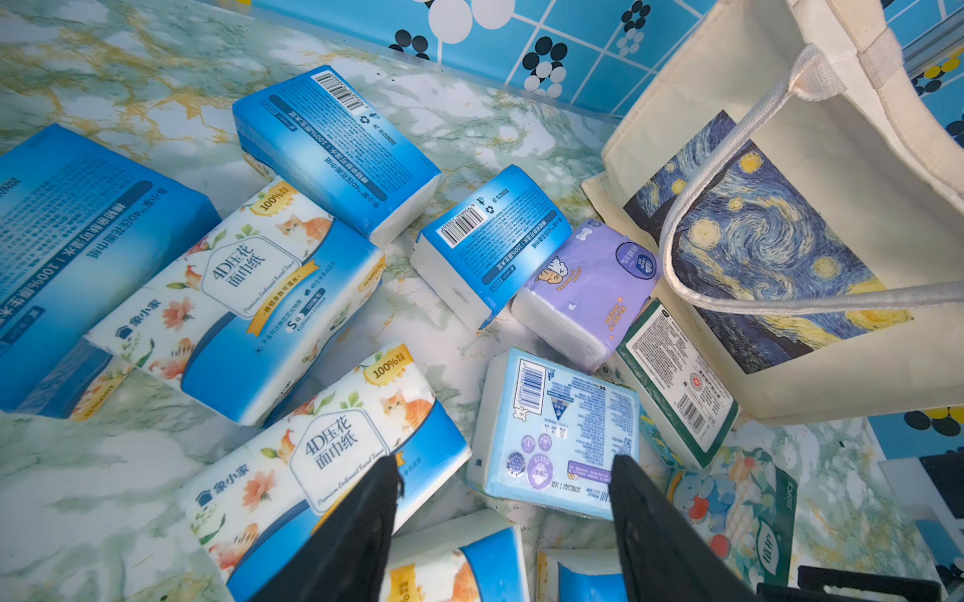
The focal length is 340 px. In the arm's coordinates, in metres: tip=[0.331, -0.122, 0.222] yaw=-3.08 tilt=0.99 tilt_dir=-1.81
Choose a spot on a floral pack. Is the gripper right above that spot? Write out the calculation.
Floral pack: pixel (323, 459)
Spot straight below the gripper: (389, 466)
Error right in the image: about -0.048 m
Error up in the image: about 0.004 m
Image right, in the arm's axes = (cos(yaw), sin(yaw)) = (cos(-3.08), sin(-3.08)) = (-0.998, -0.062)
Image up, in the arm's axes = (-sin(yaw), cos(yaw)) = (0.062, -0.998)
Move = error right * image right + error up * image up = -0.048 * (-0.998, -0.062) + 0.004 * (0.062, -0.998) = (0.048, -0.001) m
Target = tip + move = (0.331, -0.122) + (0.048, -0.001) = (0.379, -0.123) m
Length of the move = sqrt(0.048^2 + (-0.001)^2) = 0.048 m
Lined up (within 0.02 m)? 0.048 >= 0.02, so no
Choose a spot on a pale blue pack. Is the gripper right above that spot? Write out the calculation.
Pale blue pack: pixel (564, 428)
Spot straight below the gripper: (389, 466)
Error right in the image: about 0.126 m
Error up in the image: about 0.025 m
Image right, in the arm's axes = (cos(yaw), sin(yaw)) = (cos(-3.08), sin(-3.08)) = (-0.998, -0.062)
Image up, in the arm's axes = (-sin(yaw), cos(yaw)) = (0.062, -0.998)
Move = error right * image right + error up * image up = 0.126 * (-0.998, -0.062) + 0.025 * (0.062, -0.998) = (-0.124, -0.033) m
Target = tip + move = (0.331, -0.122) + (-0.124, -0.033) = (0.207, -0.155) m
Length of the move = sqrt((-0.124)^2 + (-0.033)^2) = 0.128 m
Lined up (within 0.02 m)? 0.128 >= 0.02, so no
